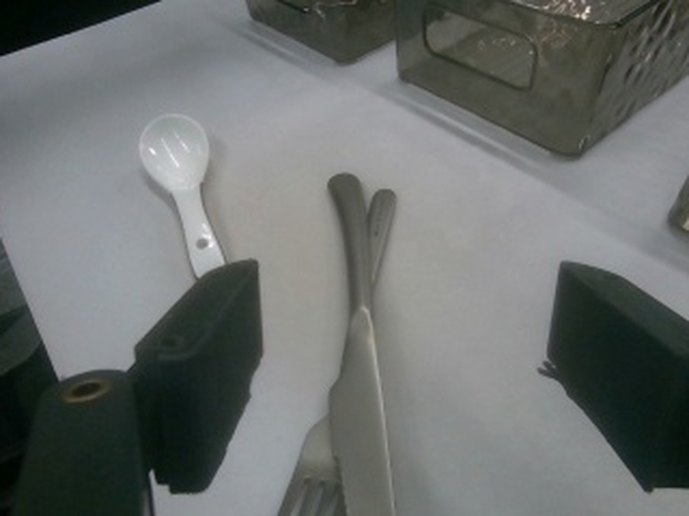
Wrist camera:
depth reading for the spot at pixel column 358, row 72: 14 inches.
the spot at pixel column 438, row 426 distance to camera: 7 inches.
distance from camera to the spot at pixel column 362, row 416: 7 inches.
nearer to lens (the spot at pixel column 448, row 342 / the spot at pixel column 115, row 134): The spot at pixel column 448, row 342.
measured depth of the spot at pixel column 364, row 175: 11 inches.
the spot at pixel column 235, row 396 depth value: 3 inches.
